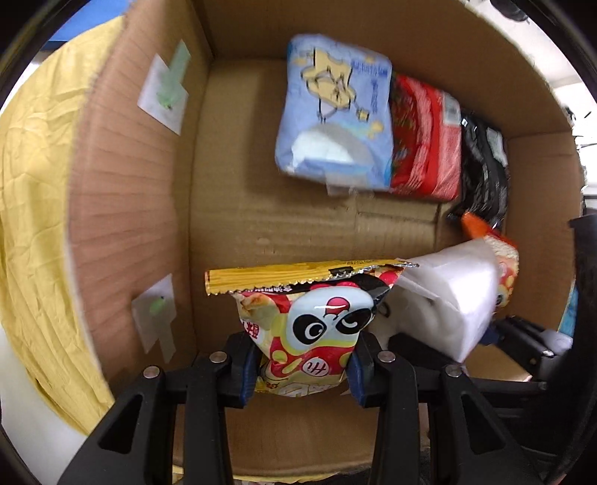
Of the two, the cardboard box at pixel (283, 223) and the blue pack at pixel (336, 111), the farther is the cardboard box.
Measured from the camera, the spot at pixel (306, 54) is 9.1cm away.
The straight-line distance between the spot at pixel (264, 94) and the spot at pixel (180, 401) is 17.1cm.
The extra depth of the spot at pixel (202, 272) over the spot at pixel (274, 346) is 6.8cm.
From the spot at pixel (306, 54) to the cardboard box at pixel (283, 223) it is 10.6cm.
Looking through the camera, the spot at pixel (180, 401) is about 6.0cm away.
